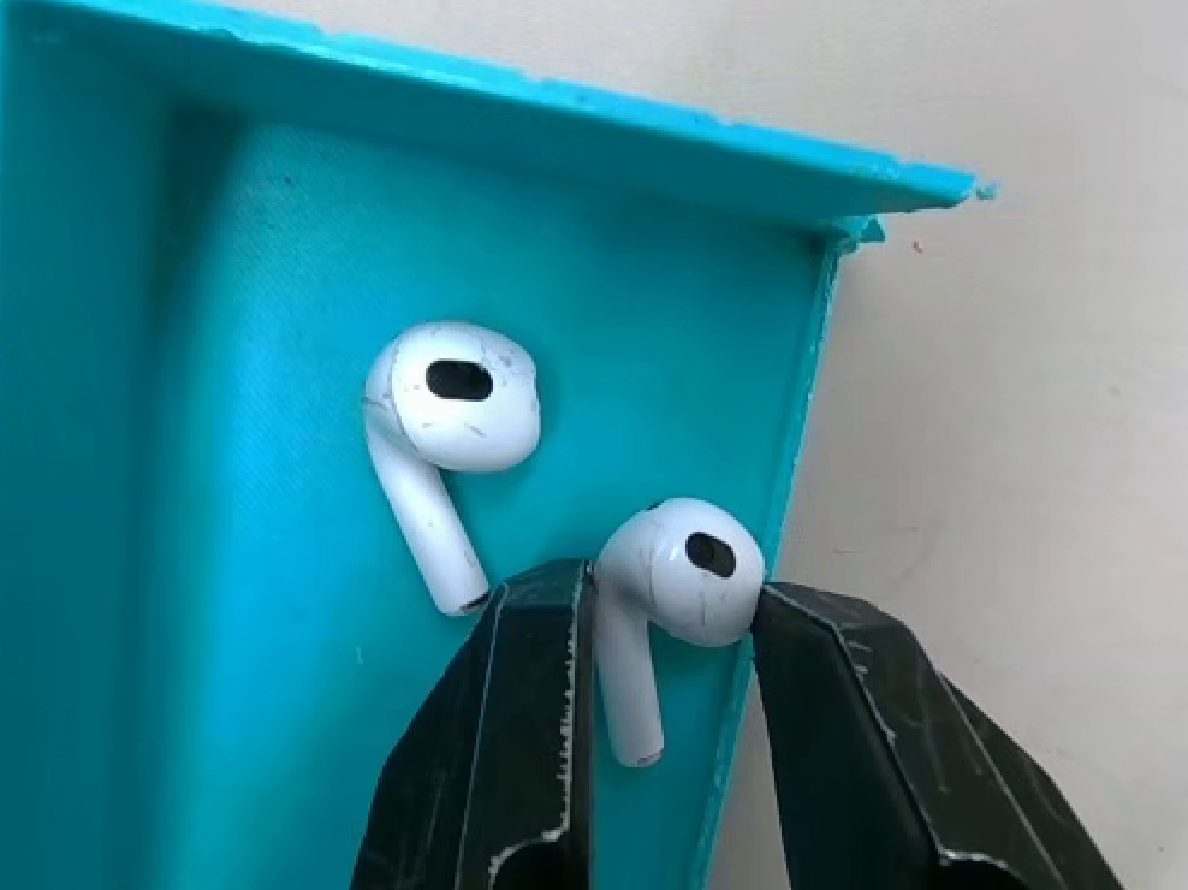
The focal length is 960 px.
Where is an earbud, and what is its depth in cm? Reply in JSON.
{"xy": [450, 400], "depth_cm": 9.5}
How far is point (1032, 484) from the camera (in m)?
0.12
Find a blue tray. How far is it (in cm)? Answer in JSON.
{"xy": [224, 198], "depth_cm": 9.7}
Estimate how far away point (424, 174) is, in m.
0.10
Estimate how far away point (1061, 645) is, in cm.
12.2
